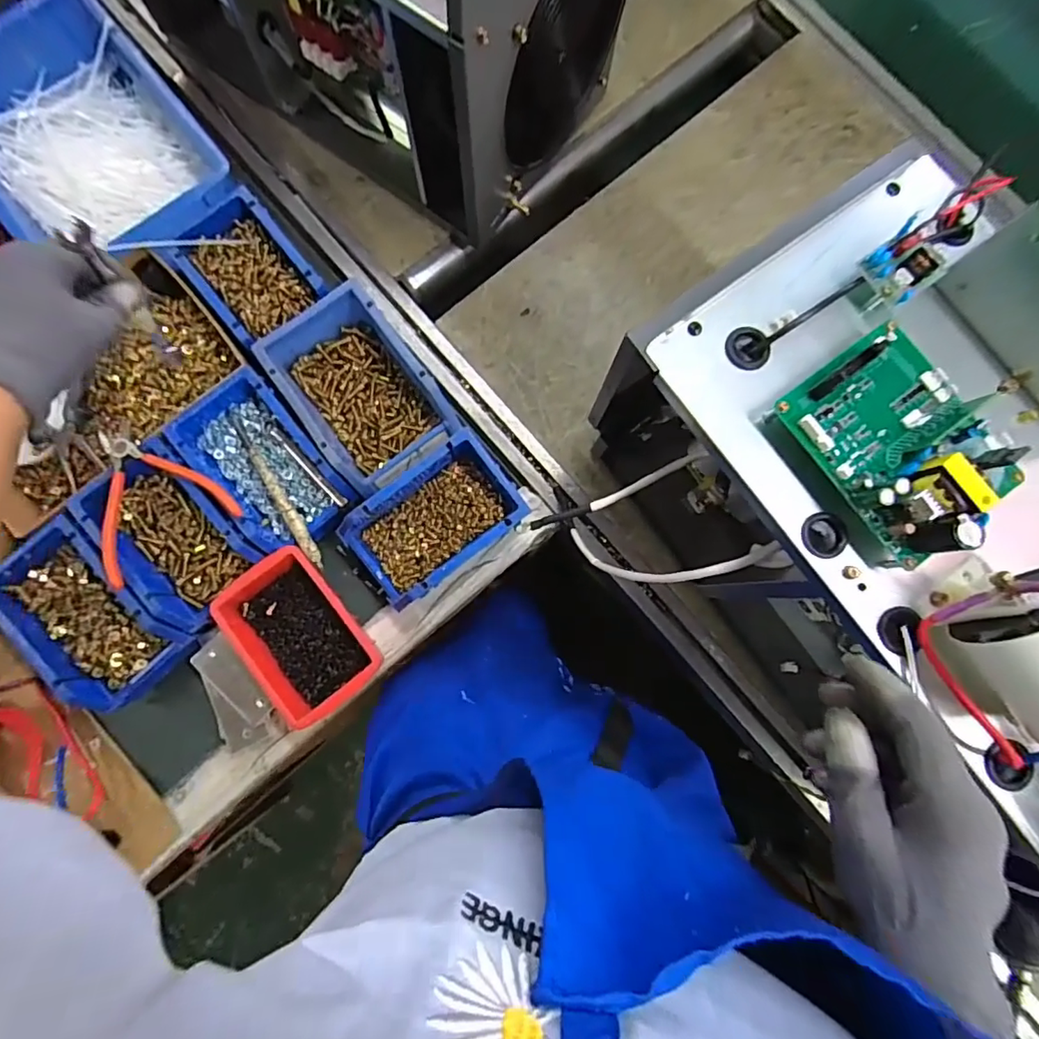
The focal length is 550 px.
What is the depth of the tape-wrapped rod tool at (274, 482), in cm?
53.6
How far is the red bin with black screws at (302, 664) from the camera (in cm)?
52.8
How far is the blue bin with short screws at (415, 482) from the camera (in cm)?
53.8
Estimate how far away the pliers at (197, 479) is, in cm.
49.8
